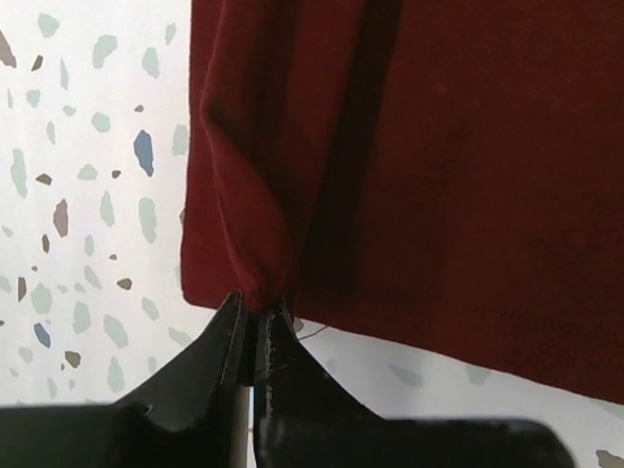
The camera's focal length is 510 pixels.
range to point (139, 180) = 0.223m
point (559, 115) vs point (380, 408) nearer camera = point (559, 115)
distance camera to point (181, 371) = 0.089m
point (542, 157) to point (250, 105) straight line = 0.090m
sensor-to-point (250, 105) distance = 0.163m
